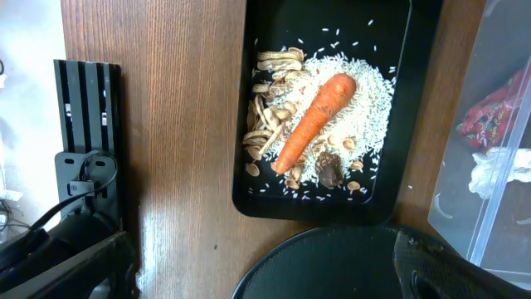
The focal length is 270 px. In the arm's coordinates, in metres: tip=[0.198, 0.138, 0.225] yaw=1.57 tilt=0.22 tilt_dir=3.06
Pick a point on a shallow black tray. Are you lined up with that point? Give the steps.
Shallow black tray: pixel (248, 124)
Going straight down, the gripper lands at: (262, 133)
Error right in the picture ≈ -0.016 m
Error up in the picture ≈ 0.009 m
Picture right, in the arm's axes = (cos(yaw), sin(yaw)) = (cos(1.57), sin(1.57)) = (0.001, 1.000)
Picture up, in the arm's axes = (-sin(yaw), cos(yaw)) = (-1.000, 0.001)
Move = error right × picture right + error up × picture up = -0.016 × (0.001, 1.000) + 0.009 × (-1.000, 0.001) = (-0.009, -0.016) m
Target = tip + move = (0.198, 0.138) + (-0.009, -0.016) = (0.189, 0.122) m
Distance to move = √((-0.009)² + (-0.016)²) = 0.018 m
Lined up (within 0.02 m)? 0.018 < 0.02, so yes
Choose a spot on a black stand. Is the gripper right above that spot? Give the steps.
Black stand: pixel (83, 142)
Going straight down, the gripper lands at: (262, 133)
Error right in the picture ≈ -0.205 m
Error up in the picture ≈ -0.010 m
Picture right, in the arm's axes = (cos(yaw), sin(yaw)) = (cos(1.57), sin(1.57)) = (0.001, 1.000)
Picture up, in the arm's axes = (-sin(yaw), cos(yaw)) = (-1.000, 0.001)
Move = error right × picture right + error up × picture up = -0.205 × (0.001, 1.000) + (-0.010) × (-1.000, 0.001) = (0.010, -0.205) m
Target = tip + move = (0.198, 0.138) + (0.010, -0.205) = (0.208, -0.067) m
Distance to move = √(0.010² + (-0.205)²) = 0.205 m
Lined up (within 0.02 m)? 0.205 ≥ 0.02, so no
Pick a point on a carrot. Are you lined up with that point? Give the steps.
Carrot: pixel (315, 120)
Going straight down, the gripper lands at: (262, 133)
Error right in the picture ≈ 0.058 m
Error up in the picture ≈ 0.019 m
Picture right, in the arm's axes = (cos(yaw), sin(yaw)) = (cos(1.57), sin(1.57)) = (0.001, 1.000)
Picture up, in the arm's axes = (-sin(yaw), cos(yaw)) = (-1.000, 0.001)
Move = error right × picture right + error up × picture up = 0.058 × (0.001, 1.000) + 0.019 × (-1.000, 0.001) = (-0.019, 0.058) m
Target = tip + move = (0.198, 0.138) + (-0.019, 0.058) = (0.179, 0.196) m
Distance to move = √((-0.019)² + 0.058²) = 0.061 m
Lined up (within 0.02 m)? 0.061 ≥ 0.02, so no
